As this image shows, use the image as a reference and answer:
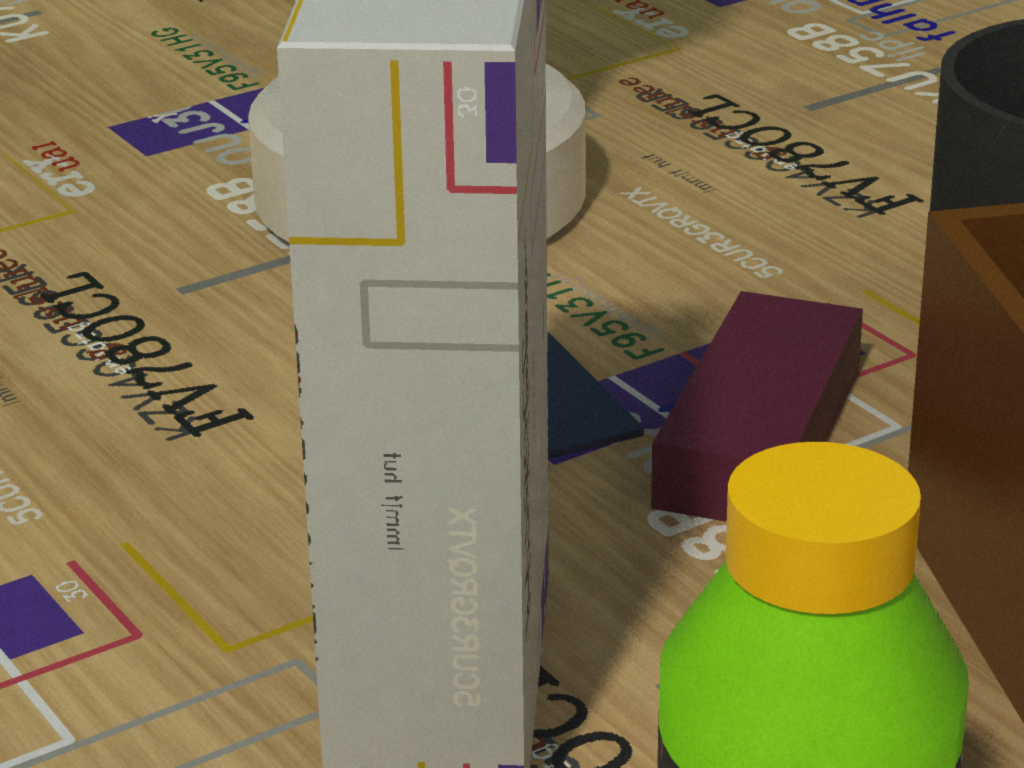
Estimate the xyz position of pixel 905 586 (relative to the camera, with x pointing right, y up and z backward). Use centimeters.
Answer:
(6.1, -3.2, -38.3)

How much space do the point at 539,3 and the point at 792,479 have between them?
131 mm

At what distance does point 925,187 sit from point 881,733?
1.278 ft

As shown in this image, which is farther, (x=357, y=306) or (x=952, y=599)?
(x=952, y=599)

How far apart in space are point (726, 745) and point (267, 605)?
7.61 inches

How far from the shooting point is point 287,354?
659 mm

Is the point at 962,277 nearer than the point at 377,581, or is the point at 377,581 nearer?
the point at 377,581

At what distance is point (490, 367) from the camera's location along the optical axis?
437mm

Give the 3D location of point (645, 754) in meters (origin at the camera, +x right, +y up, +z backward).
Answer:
(0.028, -0.077, -0.507)

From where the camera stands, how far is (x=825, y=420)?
61.0cm

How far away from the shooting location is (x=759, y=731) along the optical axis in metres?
0.381

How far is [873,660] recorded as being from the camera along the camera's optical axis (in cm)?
38.0

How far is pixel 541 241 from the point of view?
502 mm

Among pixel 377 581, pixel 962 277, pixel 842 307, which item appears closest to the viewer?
pixel 377 581

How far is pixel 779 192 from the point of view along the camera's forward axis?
0.745m

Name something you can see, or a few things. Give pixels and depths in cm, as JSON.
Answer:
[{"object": "block", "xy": [754, 396], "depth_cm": 59.9}]

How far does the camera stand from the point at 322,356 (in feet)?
1.438

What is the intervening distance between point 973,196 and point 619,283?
0.141 m
